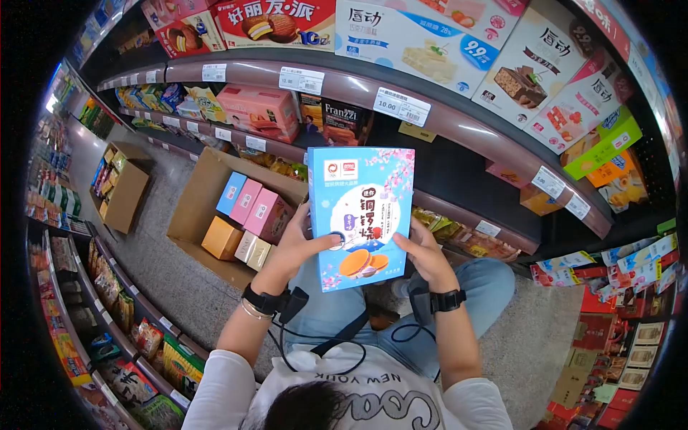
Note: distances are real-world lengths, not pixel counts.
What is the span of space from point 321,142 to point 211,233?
1.600 feet

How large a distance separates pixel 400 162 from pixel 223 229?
636 millimetres

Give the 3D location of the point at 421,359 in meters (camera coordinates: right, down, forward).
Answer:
(0.149, 0.346, 0.433)

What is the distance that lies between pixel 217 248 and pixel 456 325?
732 mm

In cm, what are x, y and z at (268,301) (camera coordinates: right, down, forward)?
(-14.4, 13.8, 31.2)

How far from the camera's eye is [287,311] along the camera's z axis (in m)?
0.338

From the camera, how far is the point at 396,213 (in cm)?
35.0

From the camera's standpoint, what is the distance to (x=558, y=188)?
10.81 inches

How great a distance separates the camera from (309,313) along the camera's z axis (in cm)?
45.6

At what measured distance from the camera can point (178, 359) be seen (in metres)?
0.555

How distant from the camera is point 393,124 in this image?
61.9 cm

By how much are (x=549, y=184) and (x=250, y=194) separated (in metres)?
0.838

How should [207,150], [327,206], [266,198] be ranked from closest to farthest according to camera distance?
[327,206] < [207,150] < [266,198]

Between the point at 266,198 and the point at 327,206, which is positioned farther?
the point at 266,198

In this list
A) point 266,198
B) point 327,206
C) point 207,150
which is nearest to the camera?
point 327,206

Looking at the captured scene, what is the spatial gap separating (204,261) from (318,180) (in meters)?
0.551

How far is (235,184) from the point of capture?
2.350 ft

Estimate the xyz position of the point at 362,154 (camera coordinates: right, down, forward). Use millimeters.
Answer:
(5, -84, 301)

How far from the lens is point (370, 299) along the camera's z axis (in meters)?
0.986

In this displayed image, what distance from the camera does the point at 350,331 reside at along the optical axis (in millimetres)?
462

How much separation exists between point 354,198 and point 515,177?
0.590m
